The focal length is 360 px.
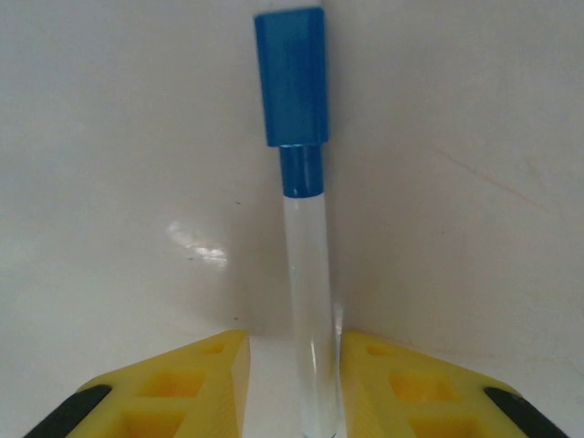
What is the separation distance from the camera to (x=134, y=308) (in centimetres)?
10.4

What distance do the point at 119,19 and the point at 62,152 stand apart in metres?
0.04

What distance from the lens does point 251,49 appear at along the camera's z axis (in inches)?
2.94

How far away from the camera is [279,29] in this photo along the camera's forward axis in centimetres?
6.3

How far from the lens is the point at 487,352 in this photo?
8.8cm

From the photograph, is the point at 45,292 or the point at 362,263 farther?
the point at 45,292

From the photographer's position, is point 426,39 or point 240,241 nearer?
point 426,39

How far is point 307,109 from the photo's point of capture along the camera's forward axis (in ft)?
0.22

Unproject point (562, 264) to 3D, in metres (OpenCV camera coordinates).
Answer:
(0.060, 0.010, 0.078)

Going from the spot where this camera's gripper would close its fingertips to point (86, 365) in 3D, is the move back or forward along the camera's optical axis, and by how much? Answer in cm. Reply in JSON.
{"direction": "forward", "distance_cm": 2.2}

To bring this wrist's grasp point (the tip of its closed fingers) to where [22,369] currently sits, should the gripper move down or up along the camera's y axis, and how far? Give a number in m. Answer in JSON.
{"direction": "down", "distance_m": 0.018}

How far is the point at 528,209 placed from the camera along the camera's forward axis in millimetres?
75

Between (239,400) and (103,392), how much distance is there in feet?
0.10

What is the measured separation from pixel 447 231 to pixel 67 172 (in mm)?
95

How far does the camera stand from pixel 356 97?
0.07 metres

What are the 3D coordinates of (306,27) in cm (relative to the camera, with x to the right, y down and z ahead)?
(0.3, -3.4, 6.3)

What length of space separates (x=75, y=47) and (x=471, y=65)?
0.09m

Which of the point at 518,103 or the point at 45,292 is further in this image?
the point at 45,292

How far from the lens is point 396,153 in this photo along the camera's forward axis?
0.08m

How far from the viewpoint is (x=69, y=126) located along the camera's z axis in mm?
88

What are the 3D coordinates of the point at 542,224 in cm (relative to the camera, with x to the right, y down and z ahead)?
(5.4, 0.1, 7.6)

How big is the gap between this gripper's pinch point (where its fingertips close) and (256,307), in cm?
1.4

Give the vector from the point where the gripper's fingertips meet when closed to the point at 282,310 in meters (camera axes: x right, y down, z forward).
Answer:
(-0.003, -0.009, 0.001)

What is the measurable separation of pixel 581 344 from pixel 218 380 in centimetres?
8.3

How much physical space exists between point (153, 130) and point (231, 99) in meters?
0.02
